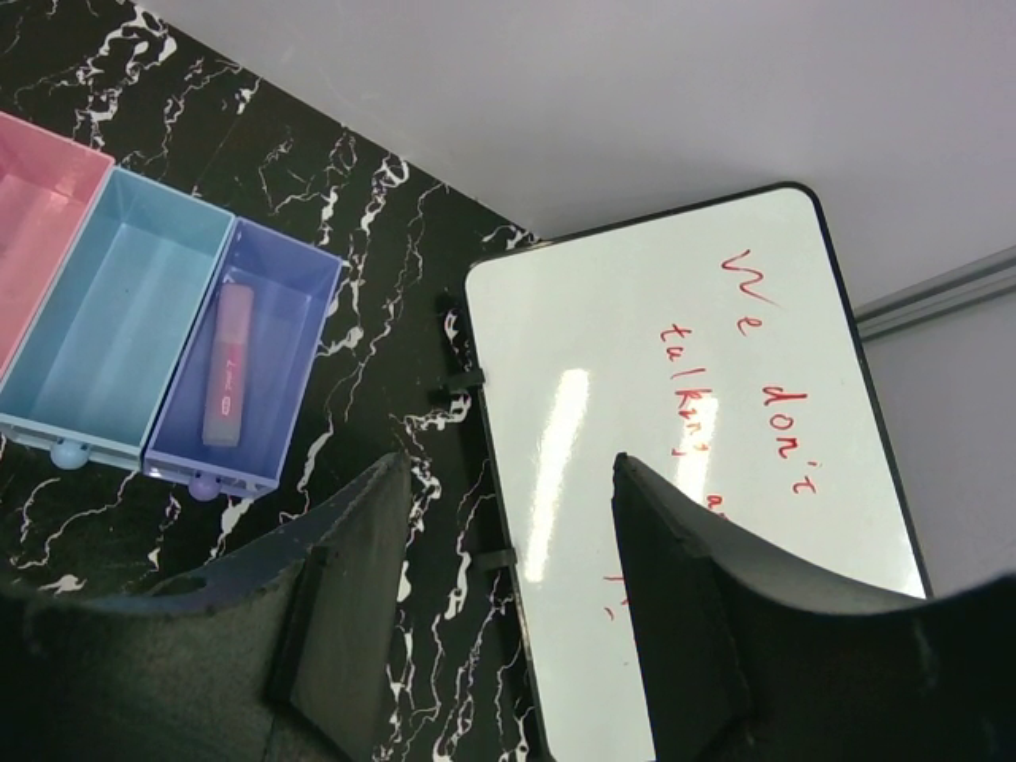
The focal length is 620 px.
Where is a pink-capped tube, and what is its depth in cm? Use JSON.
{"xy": [224, 404], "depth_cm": 42.5}
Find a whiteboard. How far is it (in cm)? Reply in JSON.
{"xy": [669, 340], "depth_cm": 49.7}
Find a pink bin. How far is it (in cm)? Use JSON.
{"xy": [51, 175], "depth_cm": 40.3}
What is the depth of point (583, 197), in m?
0.57
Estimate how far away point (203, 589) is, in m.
0.07
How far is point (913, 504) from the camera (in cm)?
50.5
